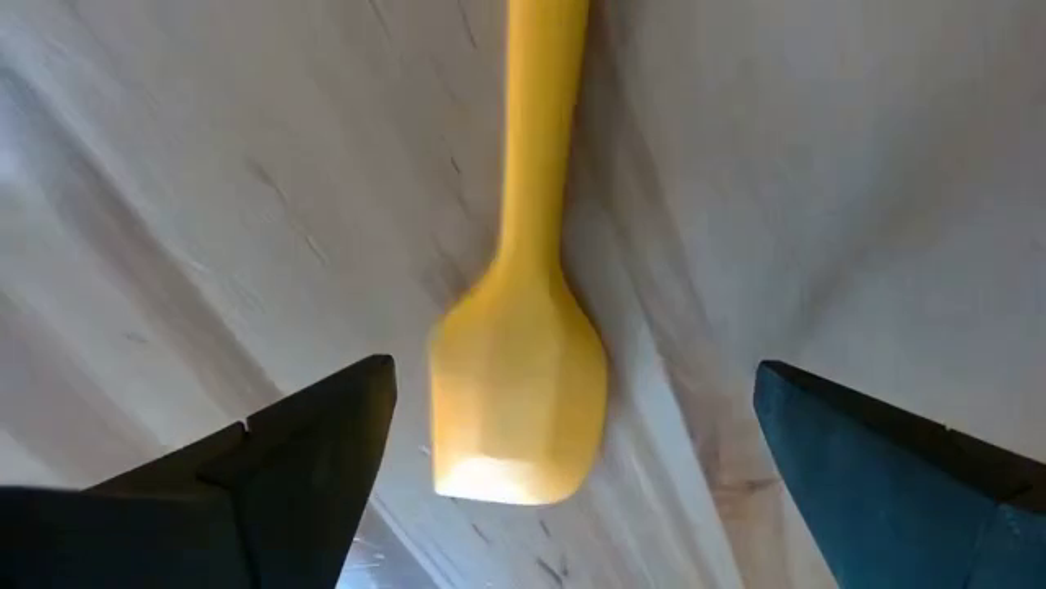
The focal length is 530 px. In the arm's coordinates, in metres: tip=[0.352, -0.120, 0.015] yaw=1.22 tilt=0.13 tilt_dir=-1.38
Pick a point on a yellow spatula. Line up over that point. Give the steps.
Yellow spatula: at (522, 393)
Going straight down, the gripper lands at: (576, 387)
Offset right in the image ≈ -0.011 m
Offset up in the image ≈ -0.002 m
Image right, in the arm's axes = (cos(yaw), sin(yaw)) = (cos(1.22), sin(1.22)) = (0.344, 0.939)
Image up, in the arm's axes = (-sin(yaw), cos(yaw)) = (-0.939, 0.344)
Move = offset right · image right + offset up · image up = -0.011 · (0.344, 0.939) + (-0.002) · (-0.939, 0.344) = (-0.002, -0.011) m
Target = tip + move = (0.352, -0.120) + (-0.002, -0.011) = (0.350, -0.131) m
Length of the move = √((-0.002)² + (-0.011)²) = 0.011 m
Lined up before the move (within 0.02 m)? 0.011 < 0.02, so yes
